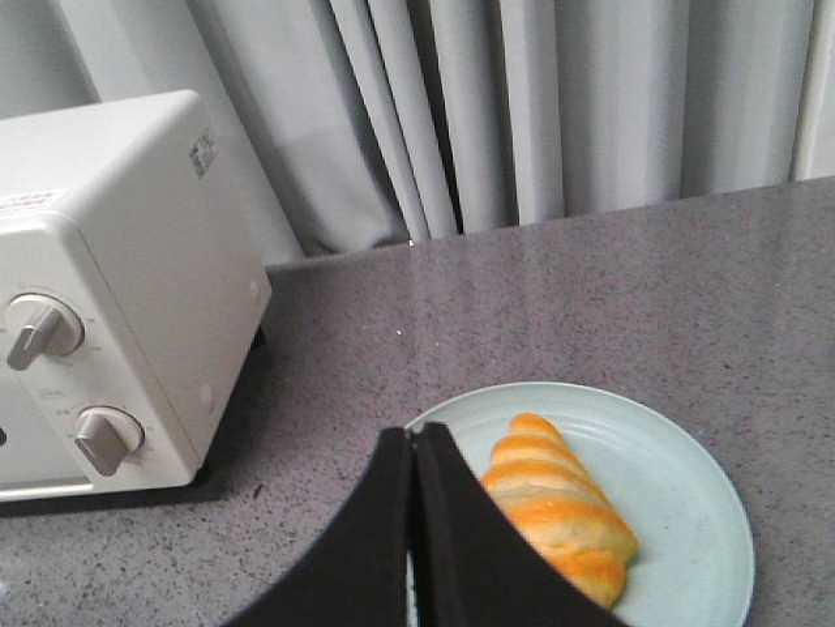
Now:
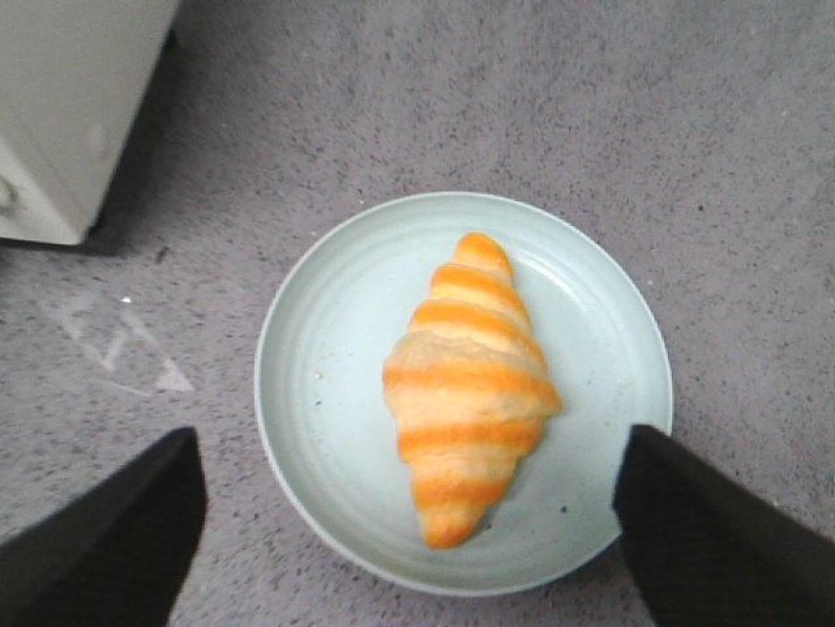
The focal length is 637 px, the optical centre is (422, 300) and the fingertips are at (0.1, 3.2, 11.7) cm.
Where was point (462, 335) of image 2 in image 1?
[521, 483]
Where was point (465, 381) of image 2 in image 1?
[530, 518]
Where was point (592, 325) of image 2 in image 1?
[656, 477]
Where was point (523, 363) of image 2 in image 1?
[583, 497]
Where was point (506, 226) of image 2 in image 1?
[550, 407]
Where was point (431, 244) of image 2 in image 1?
[487, 434]
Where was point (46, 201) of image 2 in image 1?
[168, 440]
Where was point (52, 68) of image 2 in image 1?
[178, 342]
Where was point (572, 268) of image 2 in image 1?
[619, 430]
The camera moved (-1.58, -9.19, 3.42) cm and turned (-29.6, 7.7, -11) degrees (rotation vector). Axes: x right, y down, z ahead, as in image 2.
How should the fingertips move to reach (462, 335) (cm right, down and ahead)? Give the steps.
Match in image 1: (521, 483)
Lens distortion: small
Corrected for the turn = (521, 483) rotated by (29.6, -7.7, 11) degrees = (428, 155)
Shift in y = 155 − 335 = -180 px
Pixels from centre = 155 − 300 = -145 px
Depth = (focal length × move down − pixels from centre × move ahead) / shift = (637 × (-9.19) − (-145) × 3.42) / (-180) = (-5854.03 − (-495.9)) / (-180) = -5358.13 / (-180) = 29.8 cm
Right of the camera = (x − centre x) × depth / focal length = (462 − 422) × 29.8 / 637 = 1.9 cm
Down from the camera = (y − centre y) × depth / focal length = (335 − 300) × 29.8 / 637 = 1.6 cm
From the fingertips = (right, down, depth) − fingertips = (1.9, 1.6, 29.8) − (0.1, 3.2, 11.7) = (1.8, -1.6, 18.1) cm
Between the fingers? no
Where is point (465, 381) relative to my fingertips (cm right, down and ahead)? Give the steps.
Match in image 1: (530, 518)
Lens distortion: small
Corrected for the turn = (530, 518) rotated by (29.6, -7.7, 11) degrees = (429, 188)
Shift in y = 188 − 381 = -193 px
Pixels from centre = 188 − 300 = -112 px
Depth = (focal length × move down − pixels from centre × move ahead) / shift = (637 × (-9.19) − (-112) × 3.42) / (-193) = (-5854.03 − (-383.04)) / (-193) = -5470.99 / (-193) = 28.3 cm
Right of the camera = (x − centre x) × depth / focal length = (465 − 422) × 28.3 / 637 = 1.9 cm
Down from the camera = (y − centre y) × depth / focal length = (381 − 300) × 28.3 / 637 = 3.6 cm
From the fingertips = (right, down, depth) − fingertips = (1.9, 3.6, 28.3) − (0.1, 3.2, 11.7) = (1.8, 0.4, 16.6) cm
Between the fingers? no
